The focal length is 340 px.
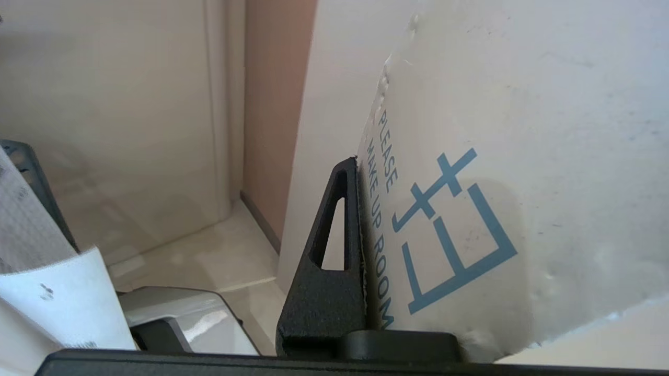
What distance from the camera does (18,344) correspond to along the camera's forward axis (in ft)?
0.65

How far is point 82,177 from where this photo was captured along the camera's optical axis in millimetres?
728

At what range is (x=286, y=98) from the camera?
2.405ft

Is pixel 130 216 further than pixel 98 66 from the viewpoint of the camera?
Yes

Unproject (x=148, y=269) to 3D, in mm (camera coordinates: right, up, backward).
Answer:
(-537, -234, -968)

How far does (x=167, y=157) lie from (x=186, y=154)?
1.88 inches

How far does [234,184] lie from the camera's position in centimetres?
109.2

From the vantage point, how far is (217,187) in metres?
1.02

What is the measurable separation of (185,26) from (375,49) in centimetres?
47.5

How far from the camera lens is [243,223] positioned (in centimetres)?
111.4

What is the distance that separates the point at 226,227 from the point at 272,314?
12.98 inches

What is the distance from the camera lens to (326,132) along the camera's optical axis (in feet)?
1.74

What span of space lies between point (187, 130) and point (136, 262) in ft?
1.46

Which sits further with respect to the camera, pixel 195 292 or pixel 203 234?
pixel 203 234

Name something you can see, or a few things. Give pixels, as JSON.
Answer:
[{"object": "sign", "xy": [497, 157]}]

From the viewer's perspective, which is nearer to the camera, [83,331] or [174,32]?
[83,331]

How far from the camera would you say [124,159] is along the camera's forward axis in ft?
2.51

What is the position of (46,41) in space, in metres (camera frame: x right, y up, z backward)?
(-0.471, 0.239, -0.548)
